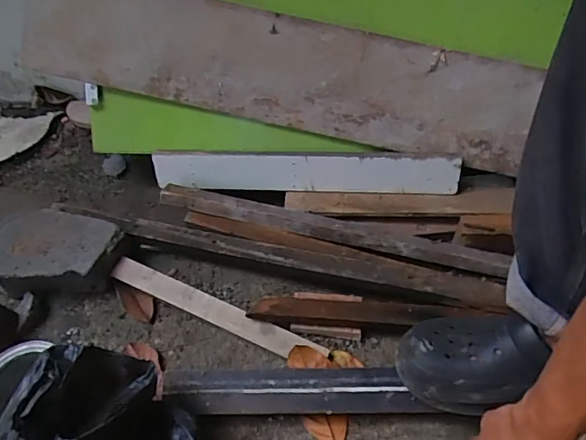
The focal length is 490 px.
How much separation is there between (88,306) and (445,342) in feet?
1.71

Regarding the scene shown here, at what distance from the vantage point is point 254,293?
0.75 metres

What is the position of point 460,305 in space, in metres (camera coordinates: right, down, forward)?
(0.229, 0.117, 0.669)

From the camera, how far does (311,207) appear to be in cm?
79.3

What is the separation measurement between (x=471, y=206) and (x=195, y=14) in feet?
1.73

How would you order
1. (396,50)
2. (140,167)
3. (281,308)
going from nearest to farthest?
(281,308) < (396,50) < (140,167)

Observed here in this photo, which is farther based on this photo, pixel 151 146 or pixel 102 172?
pixel 102 172

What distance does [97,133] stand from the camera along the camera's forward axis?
2.716 ft

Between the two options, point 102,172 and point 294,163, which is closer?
point 294,163

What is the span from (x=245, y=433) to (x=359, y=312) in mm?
213

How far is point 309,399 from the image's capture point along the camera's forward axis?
602mm

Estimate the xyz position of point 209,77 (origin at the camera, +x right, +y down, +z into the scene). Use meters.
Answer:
(-0.135, -0.229, 0.789)

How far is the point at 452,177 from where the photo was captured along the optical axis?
0.78 meters

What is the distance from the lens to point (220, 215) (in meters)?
0.78

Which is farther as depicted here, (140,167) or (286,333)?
(140,167)

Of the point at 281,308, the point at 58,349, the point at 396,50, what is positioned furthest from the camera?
the point at 396,50

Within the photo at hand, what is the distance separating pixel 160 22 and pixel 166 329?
475mm

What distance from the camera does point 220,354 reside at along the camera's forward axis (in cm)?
68.7

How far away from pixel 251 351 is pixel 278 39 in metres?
0.47

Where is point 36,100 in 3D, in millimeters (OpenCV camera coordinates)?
(-549, -256, 1047)

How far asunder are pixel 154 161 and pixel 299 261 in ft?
1.01

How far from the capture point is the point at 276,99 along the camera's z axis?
79.4 cm

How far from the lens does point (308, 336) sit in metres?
0.70
